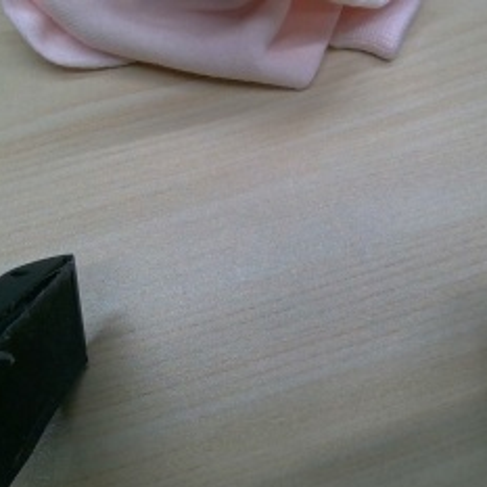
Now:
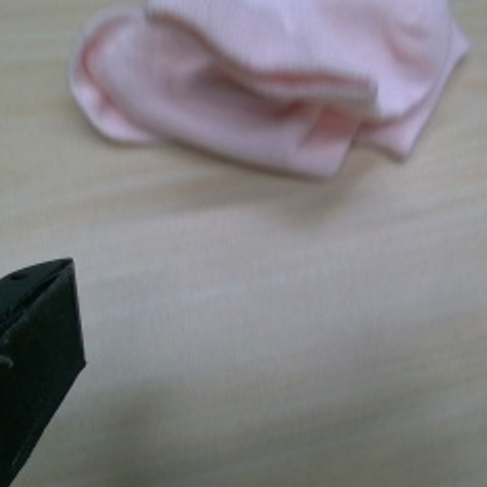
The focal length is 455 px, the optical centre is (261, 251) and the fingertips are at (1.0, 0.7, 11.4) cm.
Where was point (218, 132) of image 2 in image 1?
[177, 46]
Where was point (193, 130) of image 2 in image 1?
[150, 48]
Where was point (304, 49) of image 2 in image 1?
out of view
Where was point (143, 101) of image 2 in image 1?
[89, 19]
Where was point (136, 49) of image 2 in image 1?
out of view
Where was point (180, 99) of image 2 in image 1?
[132, 11]
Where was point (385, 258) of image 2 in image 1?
[374, 166]
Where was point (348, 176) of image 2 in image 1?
[327, 82]
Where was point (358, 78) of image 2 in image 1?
out of view
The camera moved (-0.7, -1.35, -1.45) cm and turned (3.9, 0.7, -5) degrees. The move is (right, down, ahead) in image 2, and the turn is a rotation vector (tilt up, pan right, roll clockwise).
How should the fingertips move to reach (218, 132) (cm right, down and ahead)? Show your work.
Same point in image 1: (177, 46)
Lens distortion: small
With the camera's turn undone = (177, 46) rotated by (-3.9, -0.7, 5) degrees = (190, 75)
Shift in y = 75 - 132 = -57 px
Pixels from centre = 75 - 251 = -176 px
Depth = (focal length × move down - pixels from centre × move ahead) / shift = (455 × (-1.35) - (-176) × (-1.45)) / (-57) = (-614.25 - 255.2) / (-57) = -869.45 / (-57) = 15.3 cm
Right of the camera = (x - centre x) × depth / focal length = (218 - 261) × 15.3 / 455 = -1.4 cm
Down from the camera = (y - centre y) × depth / focal length = (132 - 251) × 15.3 / 455 = -4.0 cm
From the fingertips = (right, down, depth) - fingertips = (-1.4, -4.0, 15.3) - (1.0, 0.7, 11.4) = (-2.4, -4.7, 3.9) cm
Would closing now pinch that exact spot? no
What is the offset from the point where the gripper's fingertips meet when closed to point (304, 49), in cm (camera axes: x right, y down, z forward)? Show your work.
Same point in image 1: out of view, so can't triangulate
Estimated depth ≈ 12.8 cm
Right of the camera = (x - centre x) × depth / focal length = (304 - 261) × 12.8 / 455 = 1.2 cm
Down from the camera = (y - centre y) × depth / focal length = (49 - 251) × 12.8 / 455 = -5.7 cm
From the fingertips = (right, down, depth) - fingertips = (1.2, -5.7, 12.8) - (1.0, 0.7, 11.4) = (0.2, -6.4, 1.4) cm
Would closing now pinch that exact spot? no
